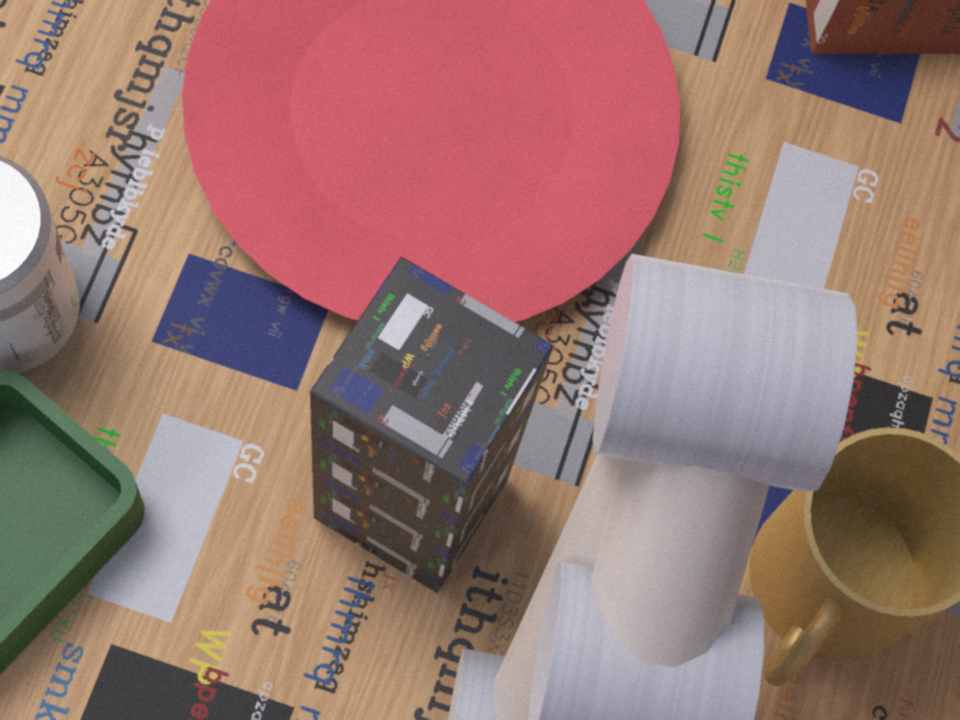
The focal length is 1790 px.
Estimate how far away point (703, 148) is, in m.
0.972
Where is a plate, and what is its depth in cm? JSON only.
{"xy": [432, 141], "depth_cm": 95.6}
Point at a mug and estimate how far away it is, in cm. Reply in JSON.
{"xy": [867, 544], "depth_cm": 90.0}
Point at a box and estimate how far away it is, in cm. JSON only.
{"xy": [421, 421], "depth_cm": 69.9}
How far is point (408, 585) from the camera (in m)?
0.879
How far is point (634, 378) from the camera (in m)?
0.598
